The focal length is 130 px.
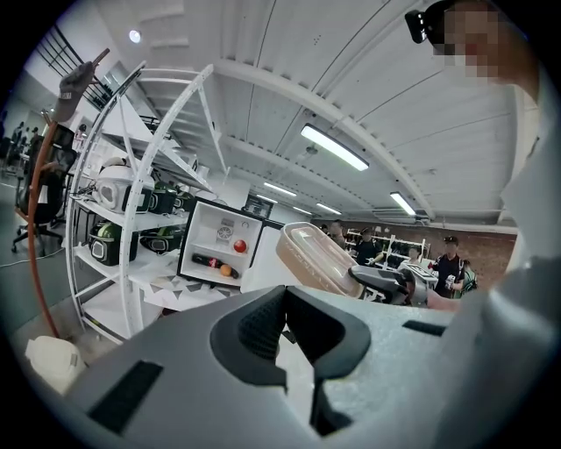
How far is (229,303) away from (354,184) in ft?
12.44

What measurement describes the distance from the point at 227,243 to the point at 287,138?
90.80 inches

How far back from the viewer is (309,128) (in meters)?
1.45

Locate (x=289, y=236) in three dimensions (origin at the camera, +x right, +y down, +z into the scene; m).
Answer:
(0.013, 0.023, 0.214)

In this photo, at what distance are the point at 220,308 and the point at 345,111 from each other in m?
2.10

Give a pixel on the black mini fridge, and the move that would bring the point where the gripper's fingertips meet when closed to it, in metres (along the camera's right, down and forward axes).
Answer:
[195, 231], offset (-0.527, -0.001, 0.598)

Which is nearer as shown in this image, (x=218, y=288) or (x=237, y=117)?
(x=218, y=288)

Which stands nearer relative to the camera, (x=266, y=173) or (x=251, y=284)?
(x=251, y=284)

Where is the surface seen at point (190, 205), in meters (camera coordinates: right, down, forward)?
(-1.301, -0.238, 1.663)

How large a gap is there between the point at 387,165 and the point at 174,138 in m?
3.01

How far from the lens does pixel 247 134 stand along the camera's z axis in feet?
8.22

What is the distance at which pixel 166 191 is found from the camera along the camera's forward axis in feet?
2.66

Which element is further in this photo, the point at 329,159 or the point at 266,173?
the point at 266,173

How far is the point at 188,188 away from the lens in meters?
2.04

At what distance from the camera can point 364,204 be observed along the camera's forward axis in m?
3.86

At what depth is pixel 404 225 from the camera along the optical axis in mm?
3185

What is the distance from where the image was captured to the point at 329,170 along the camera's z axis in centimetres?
299.6

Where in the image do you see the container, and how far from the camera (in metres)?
(320, 257), 0.206 metres

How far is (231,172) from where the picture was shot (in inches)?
175.35
